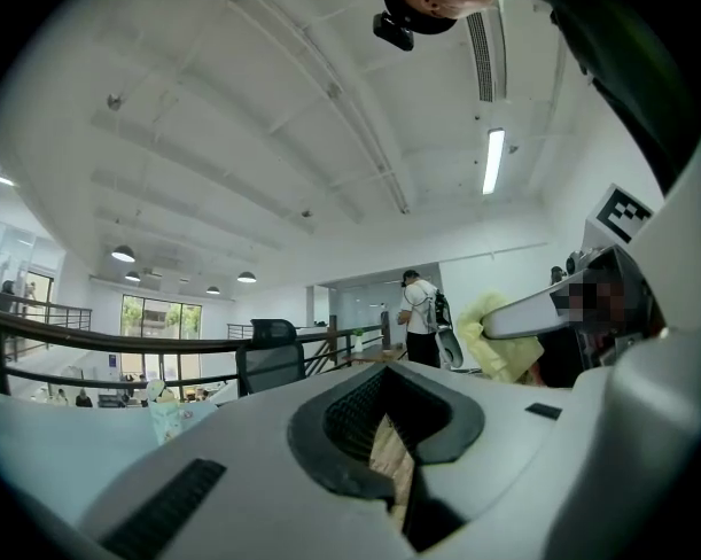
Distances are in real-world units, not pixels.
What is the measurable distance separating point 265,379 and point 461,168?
12.479 ft

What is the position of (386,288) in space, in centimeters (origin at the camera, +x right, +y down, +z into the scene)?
(99.1, 24.0, 475.3)

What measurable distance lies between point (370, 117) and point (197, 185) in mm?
3411

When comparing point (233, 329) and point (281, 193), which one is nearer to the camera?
point (281, 193)

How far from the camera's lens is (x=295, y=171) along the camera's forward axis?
271.0cm

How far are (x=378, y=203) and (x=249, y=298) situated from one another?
539.6 cm

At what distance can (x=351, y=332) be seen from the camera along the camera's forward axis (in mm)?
2132

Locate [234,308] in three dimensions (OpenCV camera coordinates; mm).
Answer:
(-4343, 1088, 5670)

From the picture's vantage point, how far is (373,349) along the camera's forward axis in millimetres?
2207

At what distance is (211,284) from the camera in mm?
5306

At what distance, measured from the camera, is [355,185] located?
3.15 meters

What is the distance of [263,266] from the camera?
5749mm

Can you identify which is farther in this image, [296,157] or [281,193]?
[281,193]

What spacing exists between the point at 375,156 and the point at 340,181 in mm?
990

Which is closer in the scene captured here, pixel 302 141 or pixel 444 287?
pixel 302 141

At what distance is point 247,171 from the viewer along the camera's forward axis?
100.57 inches

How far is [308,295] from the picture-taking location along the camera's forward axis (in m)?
4.89
